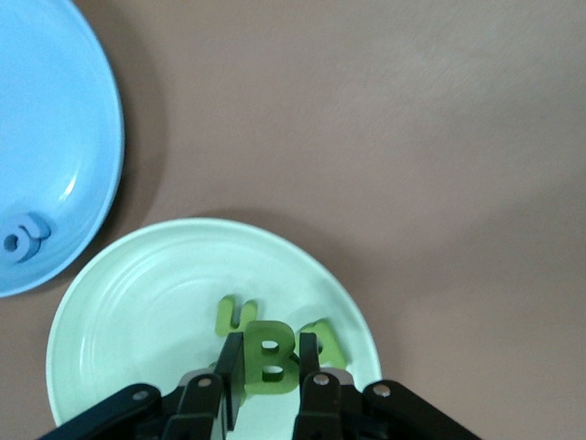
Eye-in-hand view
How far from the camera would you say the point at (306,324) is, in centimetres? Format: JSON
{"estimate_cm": 21}

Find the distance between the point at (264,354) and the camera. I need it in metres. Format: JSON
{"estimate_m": 0.15}

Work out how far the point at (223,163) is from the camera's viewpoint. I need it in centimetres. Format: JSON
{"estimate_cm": 22}

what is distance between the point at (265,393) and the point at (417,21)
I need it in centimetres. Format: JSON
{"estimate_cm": 21}

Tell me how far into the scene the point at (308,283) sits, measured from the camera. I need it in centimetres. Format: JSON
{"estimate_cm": 21}

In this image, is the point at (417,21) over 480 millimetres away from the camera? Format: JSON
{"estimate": false}

